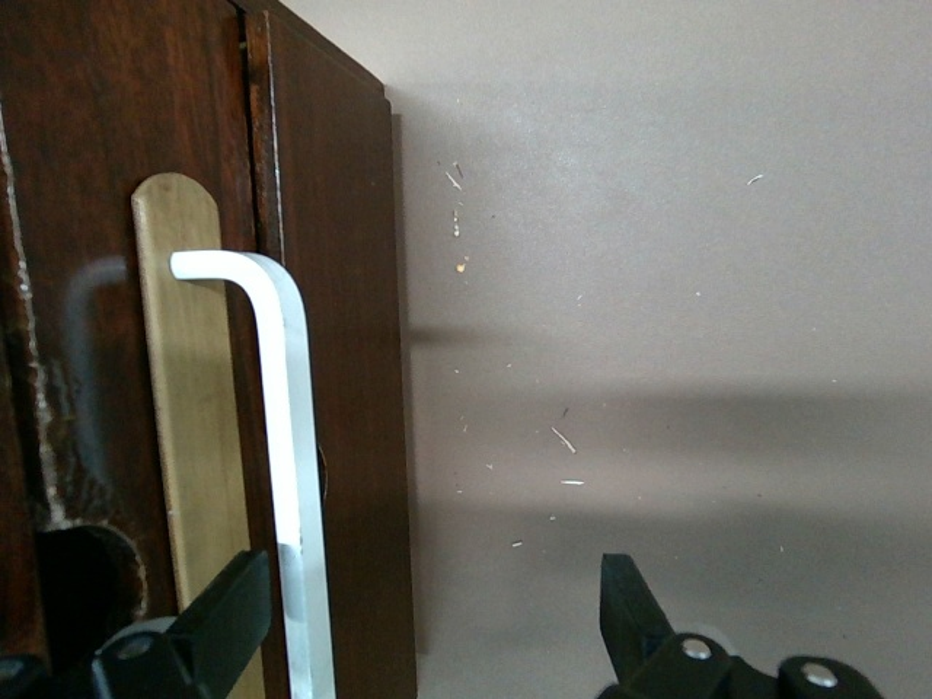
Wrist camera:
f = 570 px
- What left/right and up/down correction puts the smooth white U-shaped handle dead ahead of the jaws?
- 4.1 centimeters to the left and 8.1 centimeters up
